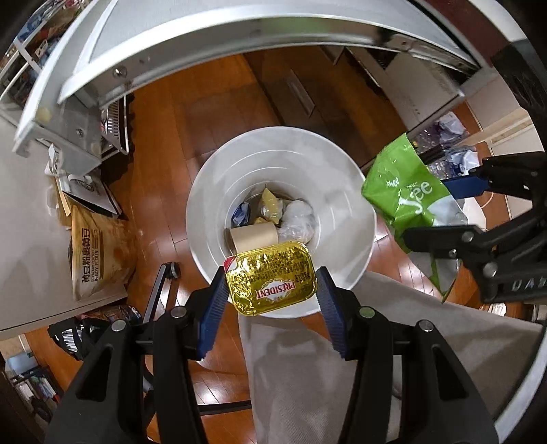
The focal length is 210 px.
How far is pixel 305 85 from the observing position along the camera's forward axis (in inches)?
19.19

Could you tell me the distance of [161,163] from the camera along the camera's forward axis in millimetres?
759

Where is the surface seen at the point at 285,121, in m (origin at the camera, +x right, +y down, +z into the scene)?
(0.054, -0.396, 0.749)

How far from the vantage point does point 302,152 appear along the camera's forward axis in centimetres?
34.2

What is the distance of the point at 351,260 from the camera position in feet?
1.031

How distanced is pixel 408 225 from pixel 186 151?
84.9cm

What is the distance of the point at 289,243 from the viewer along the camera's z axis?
0.389 ft

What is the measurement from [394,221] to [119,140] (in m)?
0.895

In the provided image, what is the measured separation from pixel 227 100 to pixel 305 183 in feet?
2.233

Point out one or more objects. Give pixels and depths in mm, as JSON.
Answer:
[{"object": "snack bag", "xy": [410, 198], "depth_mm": 106}, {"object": "gold foil butter packet", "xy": [271, 277], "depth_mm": 110}, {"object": "wooden floor", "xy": [218, 102], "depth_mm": 818}, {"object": "white round trash bin", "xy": [239, 164], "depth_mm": 334}, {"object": "cardboard roll", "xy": [253, 236], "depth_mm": 423}, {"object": "brown flour bag", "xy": [99, 252], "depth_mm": 473}]

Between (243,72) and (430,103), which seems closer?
(430,103)

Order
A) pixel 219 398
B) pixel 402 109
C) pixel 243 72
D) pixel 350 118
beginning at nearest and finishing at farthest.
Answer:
pixel 402 109
pixel 350 118
pixel 219 398
pixel 243 72

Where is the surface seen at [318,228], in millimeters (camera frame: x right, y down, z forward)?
(103, 12, 457)

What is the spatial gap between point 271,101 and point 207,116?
0.942 feet

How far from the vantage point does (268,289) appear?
109 mm

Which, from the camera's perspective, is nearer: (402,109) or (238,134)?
(402,109)

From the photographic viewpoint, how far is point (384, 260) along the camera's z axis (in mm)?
815

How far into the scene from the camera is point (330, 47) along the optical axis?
0.308 meters
